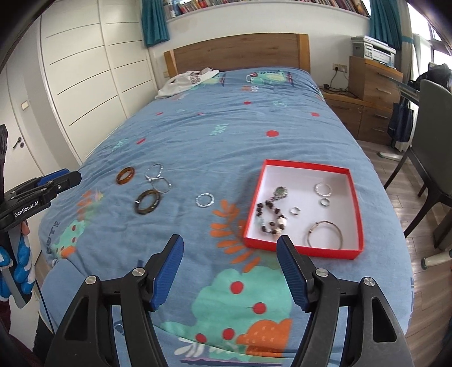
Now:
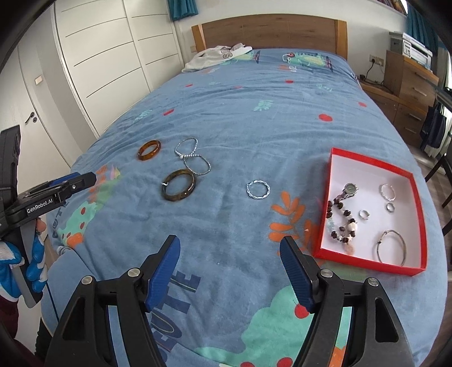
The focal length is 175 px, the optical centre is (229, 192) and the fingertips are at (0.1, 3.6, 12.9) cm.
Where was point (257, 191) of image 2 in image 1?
[203, 201]
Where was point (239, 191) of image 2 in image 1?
[190, 202]
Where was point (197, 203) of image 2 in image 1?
[159, 213]
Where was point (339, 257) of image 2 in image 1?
[268, 246]
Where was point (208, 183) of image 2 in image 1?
[168, 198]
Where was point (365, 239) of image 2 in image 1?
[295, 231]
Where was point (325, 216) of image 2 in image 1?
[253, 215]
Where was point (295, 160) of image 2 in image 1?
[236, 174]
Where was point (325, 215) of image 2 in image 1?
[253, 214]
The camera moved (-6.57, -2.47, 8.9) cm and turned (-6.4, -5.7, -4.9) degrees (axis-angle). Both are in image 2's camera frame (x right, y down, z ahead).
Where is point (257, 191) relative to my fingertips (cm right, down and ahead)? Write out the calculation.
Same point in image 1: (203, 201)
Lens distortion: small
Without the rotation = (203, 201) rotated by (6.4, 5.7, 4.9) degrees = (221, 180)
Shift in x = 221 − 257 = -36 px
Pixels from centre = 221 − 229 = -8 px
Depth = (focal length × move right − pixels from centre × move ahead) ÷ shift = (175 × (-6.57) − (-8) × 8.9) ÷ (-36) = (-1149.75 − (-71.2)) ÷ (-36) = -1078.55 ÷ (-36) = 30.0 cm
Right of the camera ≈ 4.7 cm
Down from the camera ≈ -0.3 cm
From the fingertips = (right, down, depth) − fingertips = (4.7, -0.3, 30.0) − (0.1, 3.6, 12.9) = (4.6, -3.9, 17.1) cm
If I closed now, would that point be between the fingertips? no
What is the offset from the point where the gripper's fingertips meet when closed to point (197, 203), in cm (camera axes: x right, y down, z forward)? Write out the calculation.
Same point in image 1: (159, 213)
Lens distortion: too large to triangulate
Depth ≈ 30.0 cm
Right of the camera ≈ -5.7 cm
Down from the camera ≈ 1.8 cm
From the fingertips = (right, down, depth) − fingertips = (-5.7, 1.8, 30.0) − (0.1, 3.6, 12.9) = (-5.8, -1.8, 17.1) cm
If I closed now, would that point be between the fingertips? no
